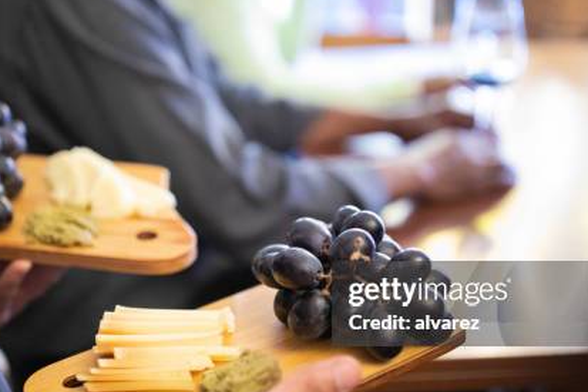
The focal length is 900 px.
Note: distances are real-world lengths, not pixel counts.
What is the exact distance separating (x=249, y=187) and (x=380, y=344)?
65 centimetres

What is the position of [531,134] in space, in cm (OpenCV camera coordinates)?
(41, -10, 157)

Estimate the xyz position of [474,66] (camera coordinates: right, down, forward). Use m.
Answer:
(0.33, -0.23, 1.65)

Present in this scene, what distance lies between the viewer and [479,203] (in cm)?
130

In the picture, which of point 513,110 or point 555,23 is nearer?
point 513,110

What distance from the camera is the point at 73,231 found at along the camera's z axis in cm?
76

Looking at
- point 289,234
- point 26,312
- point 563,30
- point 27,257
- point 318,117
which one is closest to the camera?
point 289,234

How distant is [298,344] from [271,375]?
0.05m

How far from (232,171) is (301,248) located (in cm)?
60

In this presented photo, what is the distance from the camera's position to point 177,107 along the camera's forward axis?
1.14 m

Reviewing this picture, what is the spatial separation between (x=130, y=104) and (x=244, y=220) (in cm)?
21

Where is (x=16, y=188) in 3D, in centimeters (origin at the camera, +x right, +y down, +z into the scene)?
(-26, -1, 83)

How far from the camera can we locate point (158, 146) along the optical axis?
3.69 ft

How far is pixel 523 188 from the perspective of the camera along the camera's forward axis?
4.38 ft

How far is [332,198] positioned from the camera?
1267mm

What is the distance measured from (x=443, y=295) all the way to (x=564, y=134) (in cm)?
104

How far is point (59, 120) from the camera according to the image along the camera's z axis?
3.66 ft

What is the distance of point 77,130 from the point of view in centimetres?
111

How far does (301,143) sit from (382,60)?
1.55 feet

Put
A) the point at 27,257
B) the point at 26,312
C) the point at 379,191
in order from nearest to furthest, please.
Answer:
1. the point at 27,257
2. the point at 26,312
3. the point at 379,191

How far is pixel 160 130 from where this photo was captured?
1126 mm

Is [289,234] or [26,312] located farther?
[26,312]

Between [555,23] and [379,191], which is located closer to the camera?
[379,191]
